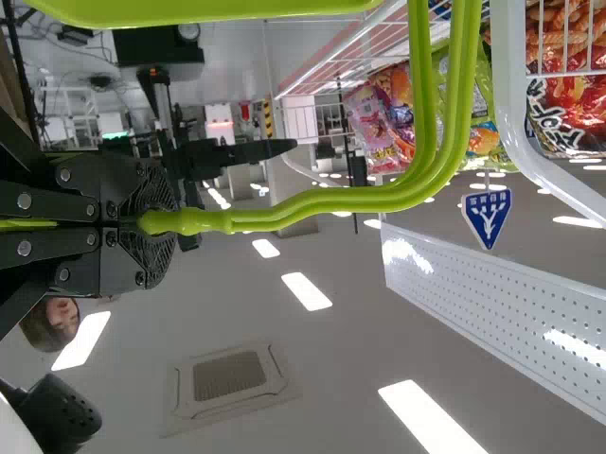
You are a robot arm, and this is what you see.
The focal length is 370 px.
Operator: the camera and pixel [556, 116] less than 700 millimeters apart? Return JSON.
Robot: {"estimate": true}
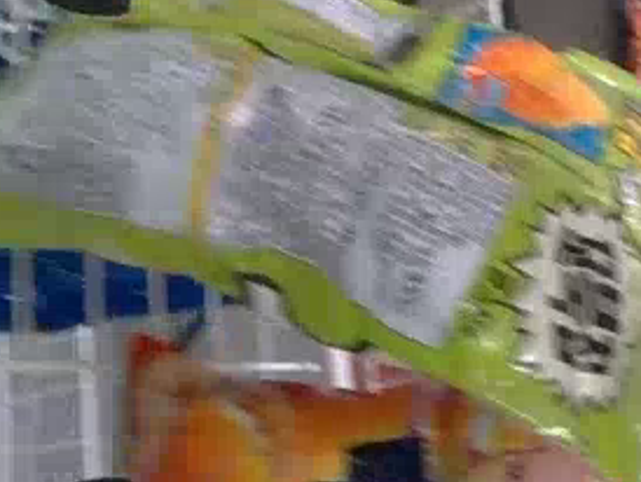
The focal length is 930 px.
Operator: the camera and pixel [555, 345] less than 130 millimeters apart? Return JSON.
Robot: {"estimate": false}
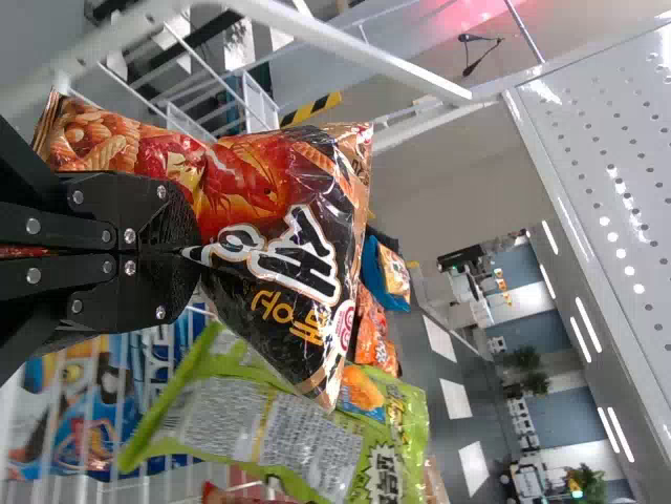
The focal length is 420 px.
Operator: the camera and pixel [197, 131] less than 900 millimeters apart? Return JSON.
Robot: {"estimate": false}
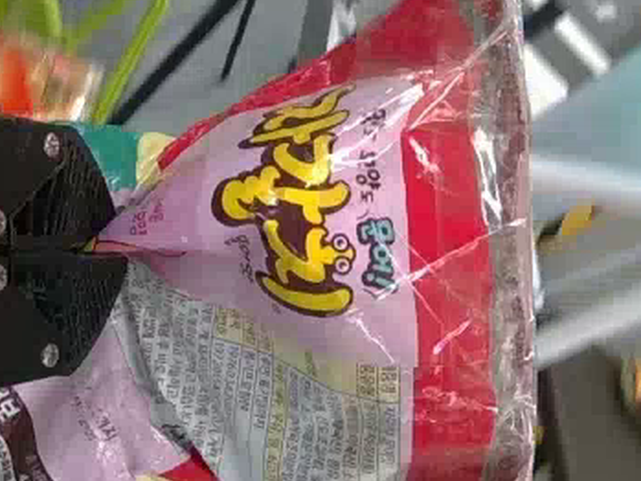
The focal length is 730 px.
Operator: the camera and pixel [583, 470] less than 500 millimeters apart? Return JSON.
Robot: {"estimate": false}
